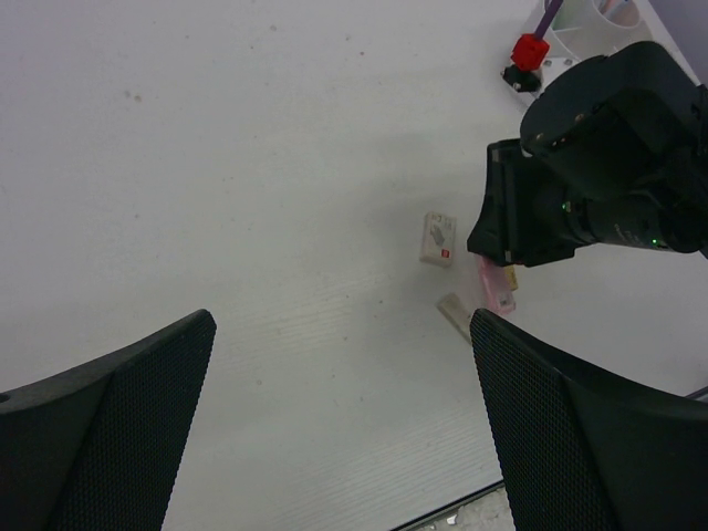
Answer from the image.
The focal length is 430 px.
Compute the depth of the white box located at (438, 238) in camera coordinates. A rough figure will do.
17 inches, roughly.
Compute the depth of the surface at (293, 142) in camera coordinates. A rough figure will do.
18 inches, roughly.
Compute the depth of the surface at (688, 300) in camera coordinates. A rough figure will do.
20 inches, roughly.
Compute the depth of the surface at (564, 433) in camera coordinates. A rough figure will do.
3 inches, roughly.
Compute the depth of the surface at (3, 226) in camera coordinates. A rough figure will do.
14 inches, roughly.
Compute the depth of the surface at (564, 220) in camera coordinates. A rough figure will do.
12 inches, roughly.
